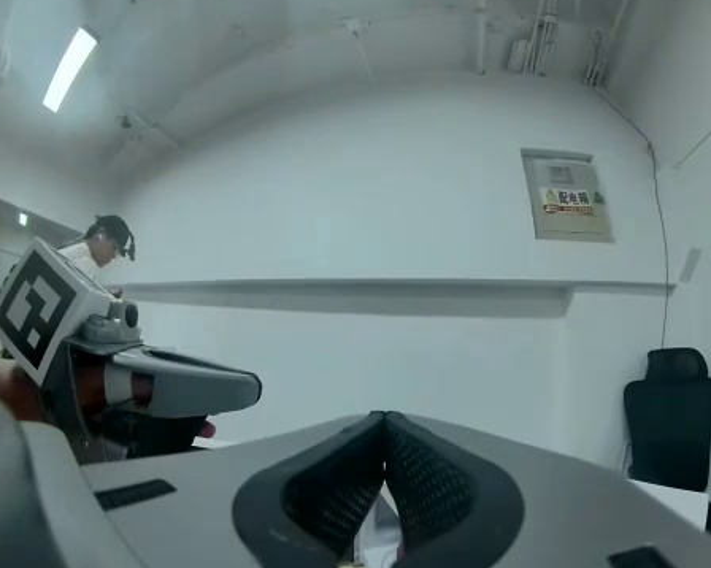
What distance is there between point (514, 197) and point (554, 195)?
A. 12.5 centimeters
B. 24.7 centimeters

B

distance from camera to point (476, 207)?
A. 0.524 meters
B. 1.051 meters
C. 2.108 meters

B

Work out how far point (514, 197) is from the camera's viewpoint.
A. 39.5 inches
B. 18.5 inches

A

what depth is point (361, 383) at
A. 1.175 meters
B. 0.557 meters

A

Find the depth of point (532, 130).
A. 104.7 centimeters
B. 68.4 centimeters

A

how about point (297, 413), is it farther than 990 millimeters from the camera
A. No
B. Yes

B

